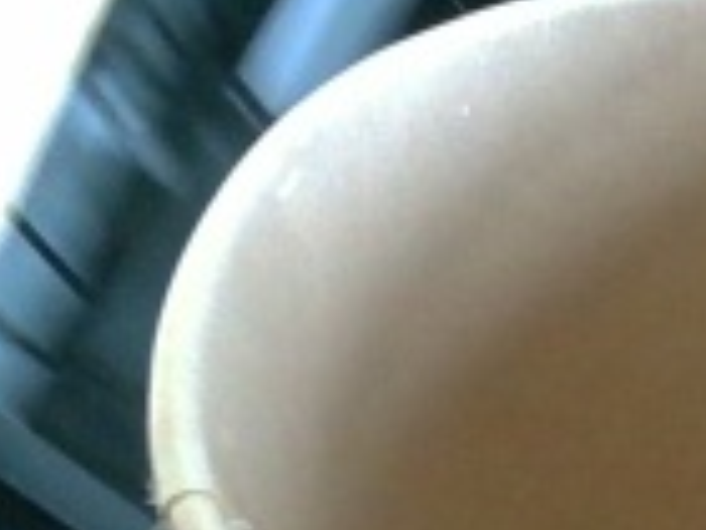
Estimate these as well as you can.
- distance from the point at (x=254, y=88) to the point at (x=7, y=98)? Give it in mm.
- Looks like 1559mm.
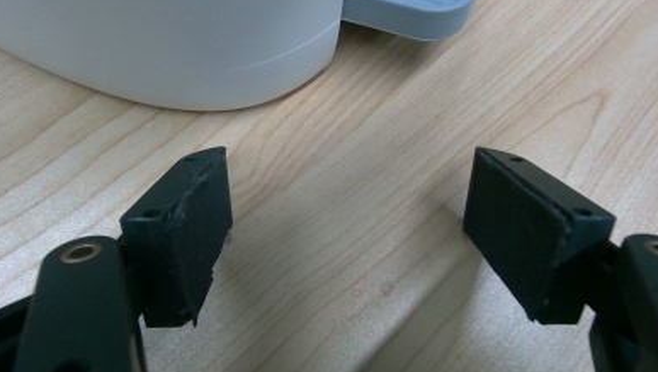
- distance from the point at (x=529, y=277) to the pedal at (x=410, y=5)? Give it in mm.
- Looks like 76mm.
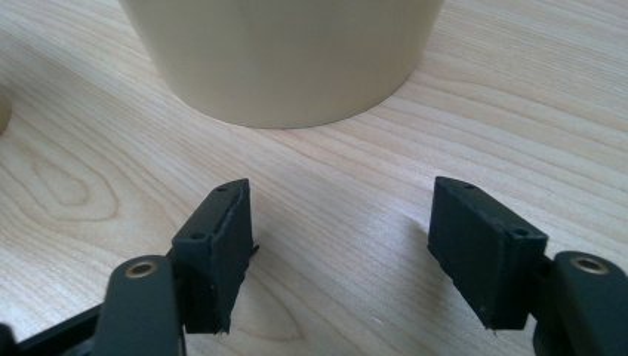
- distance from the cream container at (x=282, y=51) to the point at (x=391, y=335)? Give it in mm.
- Looks like 91mm.
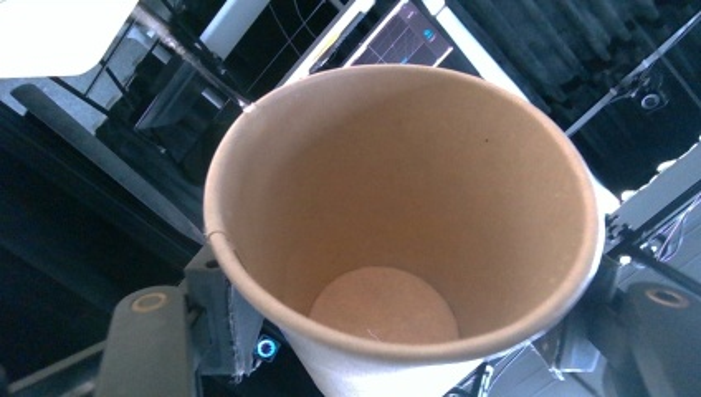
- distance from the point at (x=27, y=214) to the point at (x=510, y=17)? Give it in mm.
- Looks like 1878mm.
